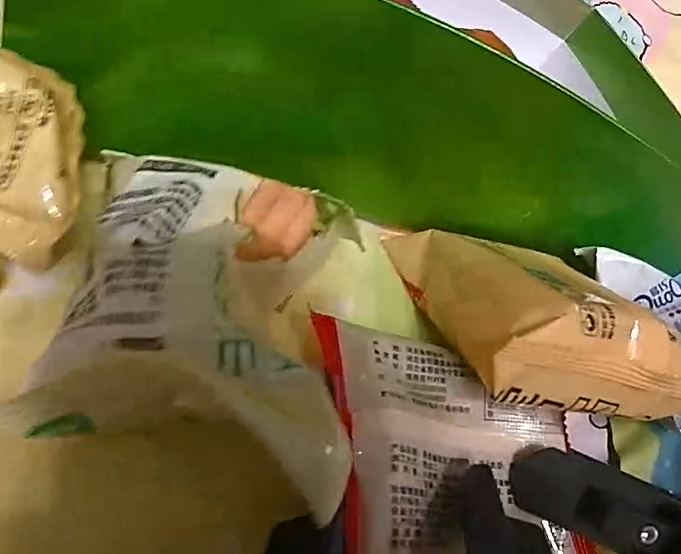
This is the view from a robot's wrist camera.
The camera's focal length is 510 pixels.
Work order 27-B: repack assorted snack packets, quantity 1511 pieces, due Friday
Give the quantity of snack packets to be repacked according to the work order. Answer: 1511 pieces
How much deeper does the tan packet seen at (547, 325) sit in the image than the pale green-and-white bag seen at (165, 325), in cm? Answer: 2.3 cm.
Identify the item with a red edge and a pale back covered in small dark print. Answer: A packaged snack packet
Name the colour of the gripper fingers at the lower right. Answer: Black
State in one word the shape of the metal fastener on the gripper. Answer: Round
